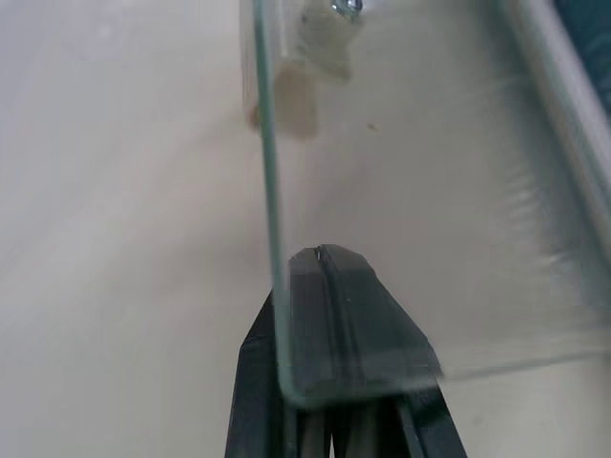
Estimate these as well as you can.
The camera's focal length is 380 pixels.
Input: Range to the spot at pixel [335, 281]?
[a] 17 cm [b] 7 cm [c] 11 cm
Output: b
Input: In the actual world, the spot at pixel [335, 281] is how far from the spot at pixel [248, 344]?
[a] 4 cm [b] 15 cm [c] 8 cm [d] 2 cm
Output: d
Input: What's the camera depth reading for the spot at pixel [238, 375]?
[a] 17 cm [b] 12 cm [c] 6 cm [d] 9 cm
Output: c
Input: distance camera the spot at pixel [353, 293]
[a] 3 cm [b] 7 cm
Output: b
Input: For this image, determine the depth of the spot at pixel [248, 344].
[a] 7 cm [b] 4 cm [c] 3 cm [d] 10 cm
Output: a
